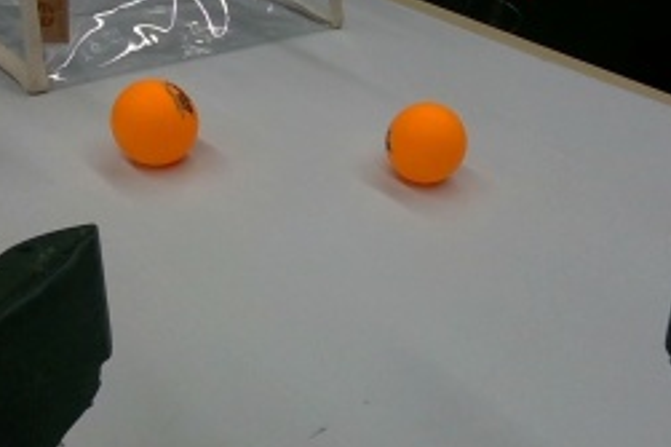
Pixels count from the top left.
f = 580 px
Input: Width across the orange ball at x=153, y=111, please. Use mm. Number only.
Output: 39
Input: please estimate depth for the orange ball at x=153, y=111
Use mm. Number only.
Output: 259
